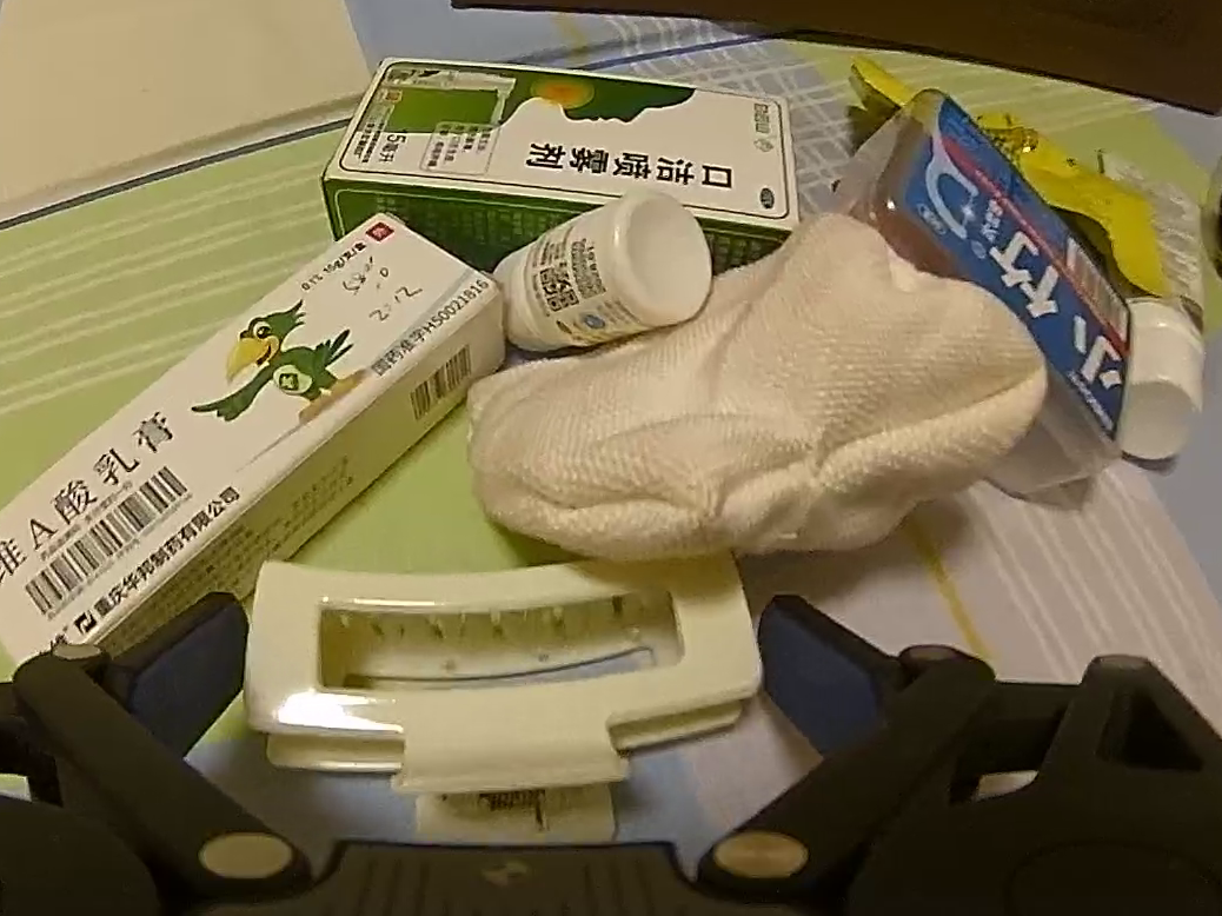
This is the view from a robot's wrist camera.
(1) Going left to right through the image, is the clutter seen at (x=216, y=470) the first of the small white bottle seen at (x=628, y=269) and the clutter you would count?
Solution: Yes
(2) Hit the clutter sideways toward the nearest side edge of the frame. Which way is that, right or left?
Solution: Left
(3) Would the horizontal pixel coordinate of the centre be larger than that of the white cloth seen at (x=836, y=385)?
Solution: No
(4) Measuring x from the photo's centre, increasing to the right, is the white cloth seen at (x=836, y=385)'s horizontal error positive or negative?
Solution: Positive
